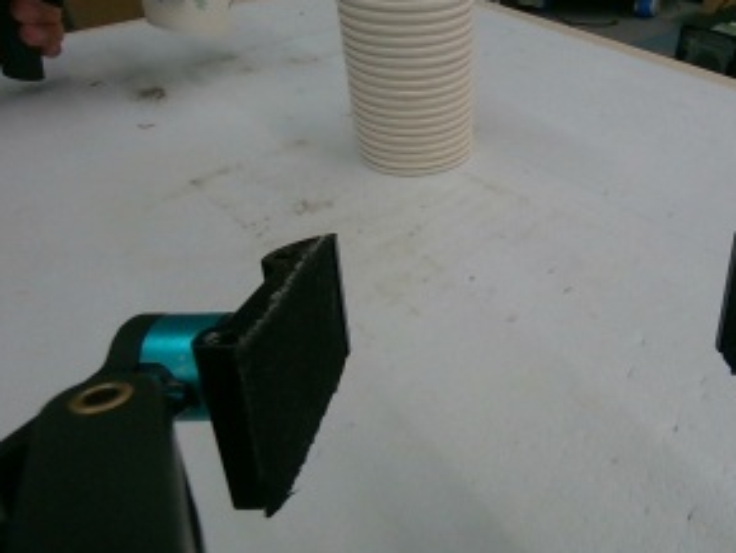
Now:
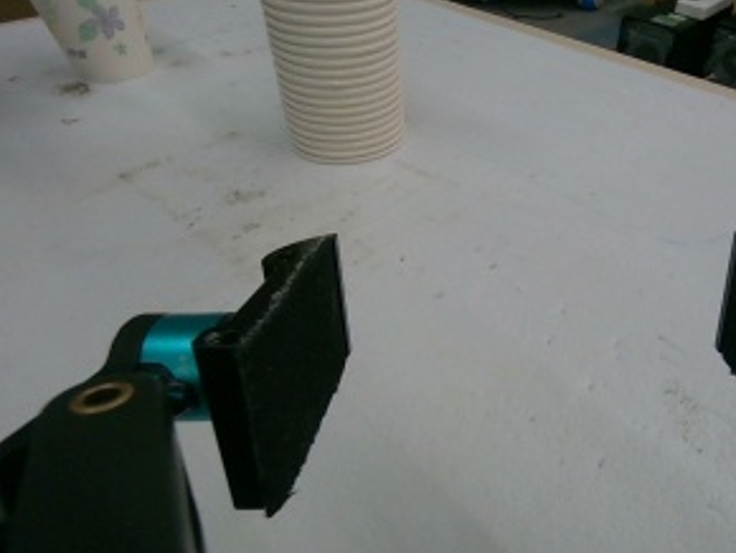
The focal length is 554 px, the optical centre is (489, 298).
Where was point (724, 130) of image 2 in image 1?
out of view
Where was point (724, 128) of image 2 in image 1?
out of view
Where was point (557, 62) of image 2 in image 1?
[627, 73]
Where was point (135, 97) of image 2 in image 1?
[207, 103]
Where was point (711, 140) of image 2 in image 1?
out of view
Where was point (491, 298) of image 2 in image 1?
[565, 323]
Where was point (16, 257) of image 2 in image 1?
[93, 262]
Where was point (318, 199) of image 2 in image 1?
[386, 211]
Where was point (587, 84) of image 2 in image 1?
[660, 97]
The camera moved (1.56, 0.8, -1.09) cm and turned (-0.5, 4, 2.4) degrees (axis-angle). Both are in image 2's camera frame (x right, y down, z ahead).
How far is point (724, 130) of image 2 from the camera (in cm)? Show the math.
Match in image 1: out of view, so can't triangulate
Depth ≈ 38.2 cm
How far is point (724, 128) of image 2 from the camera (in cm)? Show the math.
Match in image 1: out of view, so can't triangulate
Depth ≈ 38.4 cm
